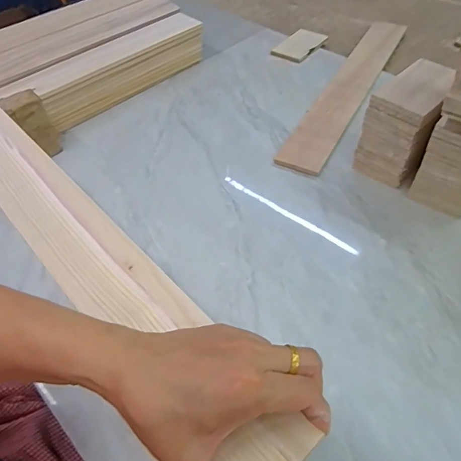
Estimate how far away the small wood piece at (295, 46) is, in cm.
87.1
